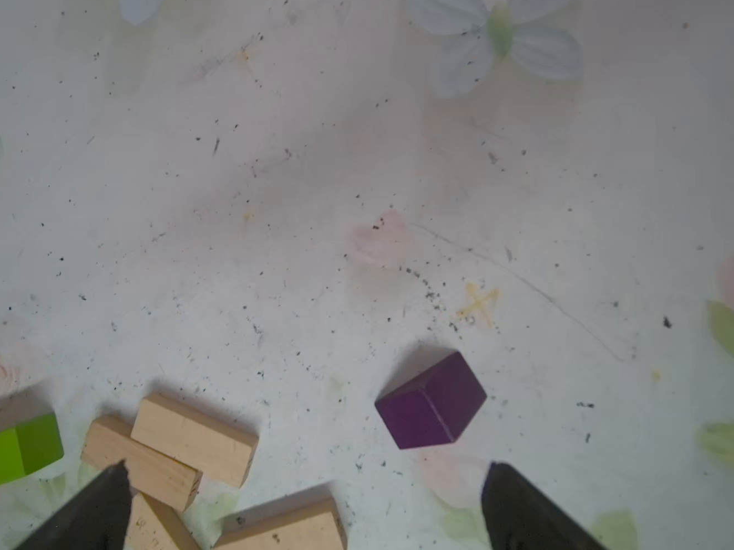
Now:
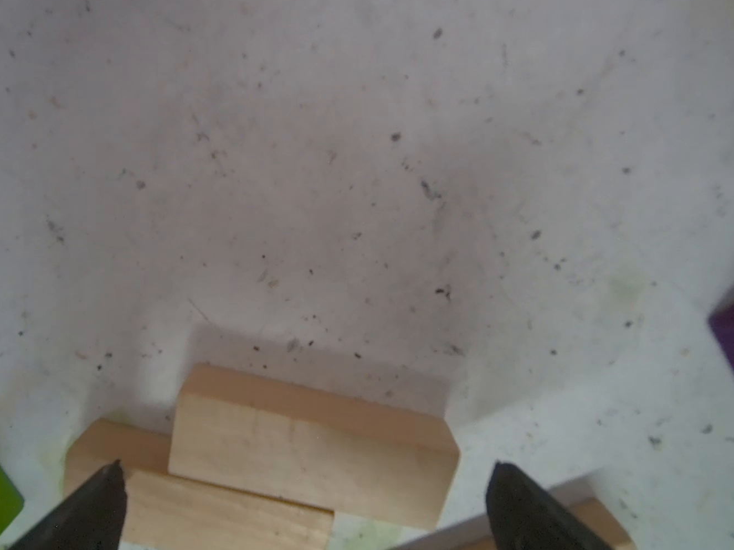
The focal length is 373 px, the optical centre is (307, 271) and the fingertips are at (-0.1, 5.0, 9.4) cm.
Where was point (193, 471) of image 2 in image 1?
[141, 438]
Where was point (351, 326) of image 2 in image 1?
[221, 384]
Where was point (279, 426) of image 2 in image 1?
[179, 421]
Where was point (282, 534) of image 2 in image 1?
[172, 479]
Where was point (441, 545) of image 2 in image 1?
[257, 516]
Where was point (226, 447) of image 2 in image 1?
[156, 428]
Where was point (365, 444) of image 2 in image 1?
[213, 435]
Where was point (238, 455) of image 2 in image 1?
[161, 433]
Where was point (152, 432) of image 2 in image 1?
[127, 423]
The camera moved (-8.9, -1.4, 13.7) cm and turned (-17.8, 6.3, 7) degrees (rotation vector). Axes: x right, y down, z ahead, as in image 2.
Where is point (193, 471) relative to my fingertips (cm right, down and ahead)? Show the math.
Match in image 1: (141, 438)
Lens distortion: small
With the camera's turn undone = (141, 438) rotated by (17.8, -6.3, -7) degrees = (122, 337)
Parallax in y = 337 − 471 = -134 px
Pixels from centre = 337 − 271 = 66 px
Depth = (focal length × move down − pixels from centre × move ahead) ÷ parallax = (373 × (-1.4) − 66 × 13.7) ÷ (-134) = (-522.2 − 904.2) ÷ (-134) = -1426.4 ÷ (-134) = 10.6 cm
Right of the camera ≈ -3.3 cm
Down from the camera ≈ 5.3 cm
From the fingertips = (right, down, depth) − fingertips = (-3.3, 5.3, 10.6) − (-0.1, 5.0, 9.4) = (-3.2, 0.3, 1.2) cm
Between the fingers? maybe
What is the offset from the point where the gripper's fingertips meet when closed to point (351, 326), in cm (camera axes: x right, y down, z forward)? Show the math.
Match in image 1: (221, 384)
Lens distortion: small
With the camera's turn undone = (221, 384) rotated by (17.8, -6.3, -7) degrees = (189, 278)
Parallax in x = 189 − 351 = -162 px
Pixels from centre = 189 − 307 = -118 px
Depth = (focal length × move right − pixels from centre × move ahead) ÷ parallax = (373 × (-8.9) − (-118) × 13.7) ÷ (-162) = (-3319.7 − (-1616.6)) ÷ (-162) = -1703.1 ÷ (-162) = 10.5 cm
Right of the camera = (x − centre x) × depth ÷ focal length = (351 − 307) × 10.5 ÷ 373 = 1.2 cm
Down from the camera = (y − centre y) × depth ÷ focal length = (326 − 271) × 10.5 ÷ 373 = 1.5 cm
From the fingertips = (right, down, depth) − fingertips = (1.2, 1.5, 10.5) − (-0.1, 5.0, 9.4) = (1.3, -3.5, 1.1) cm
Between the fingers? no
